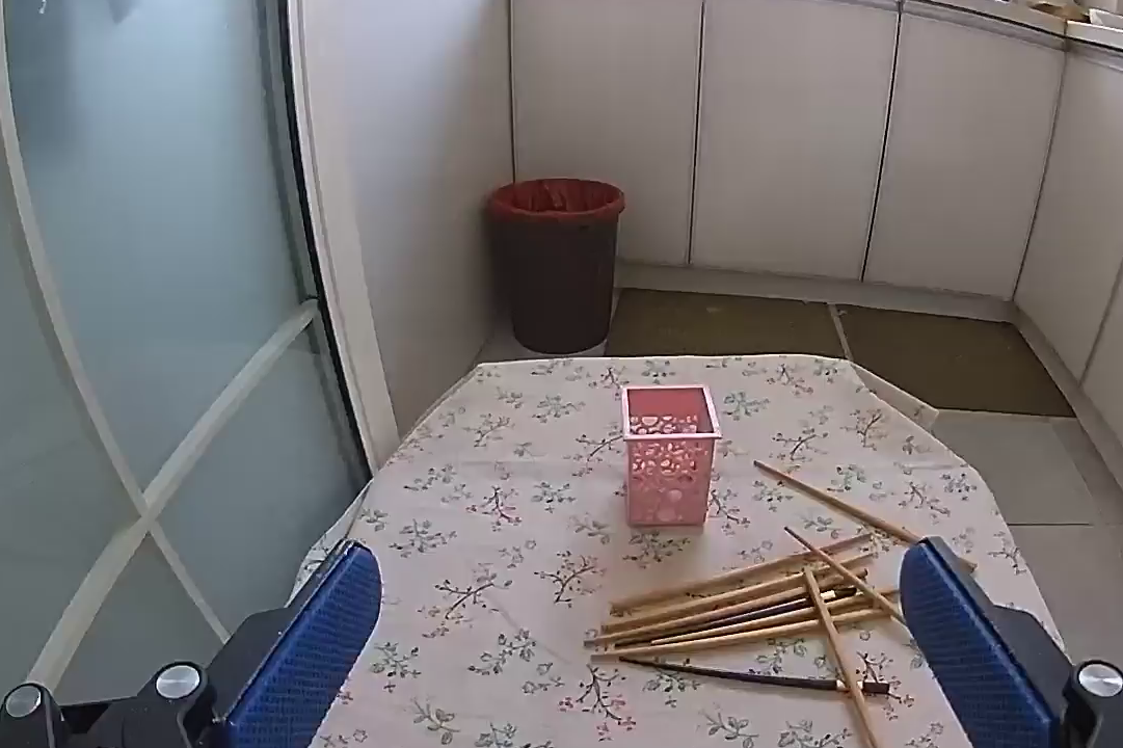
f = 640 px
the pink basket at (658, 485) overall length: 12.0 cm
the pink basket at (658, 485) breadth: 7.0 cm
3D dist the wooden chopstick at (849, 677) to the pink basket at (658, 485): 21.8 cm
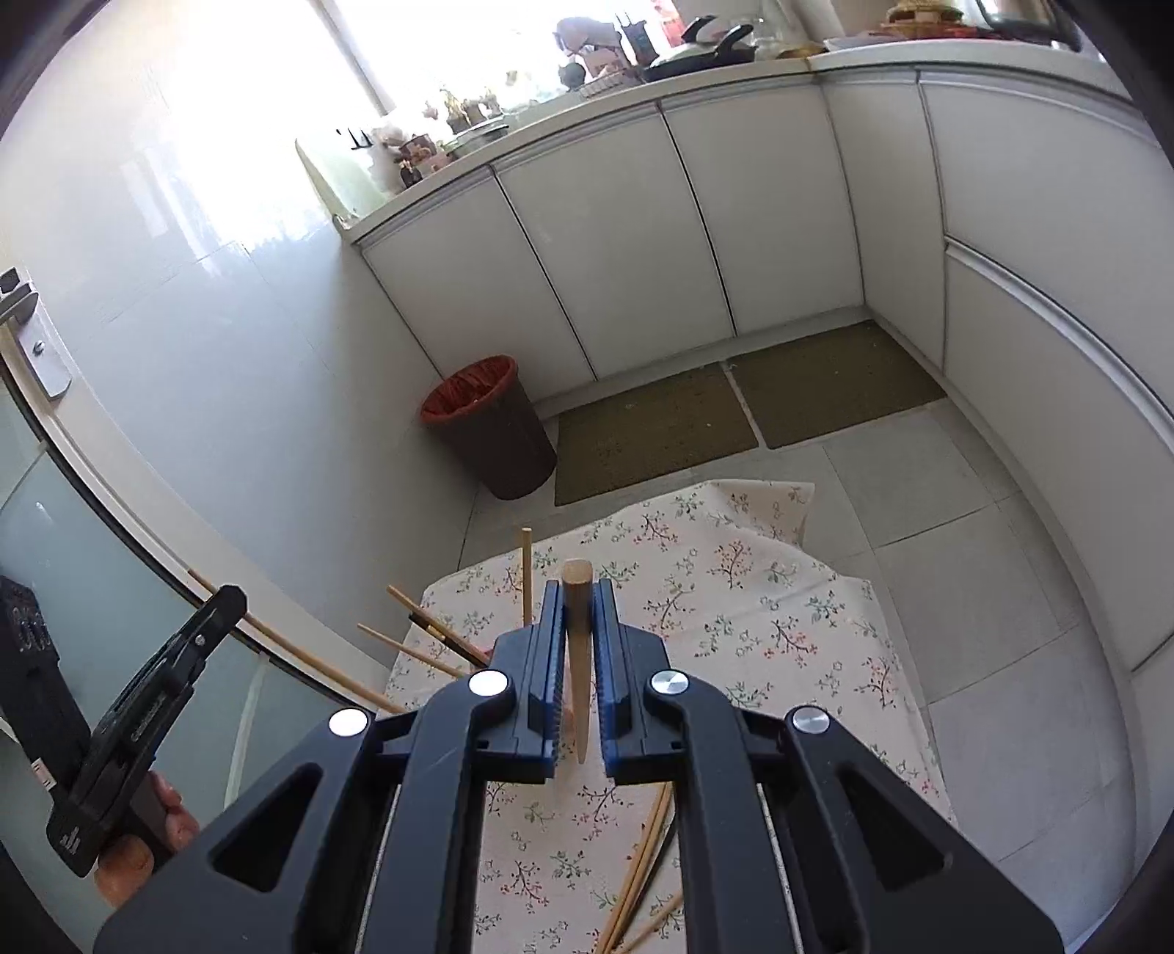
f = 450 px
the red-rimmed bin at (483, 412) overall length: 36.8 cm
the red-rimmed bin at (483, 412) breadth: 21.8 cm
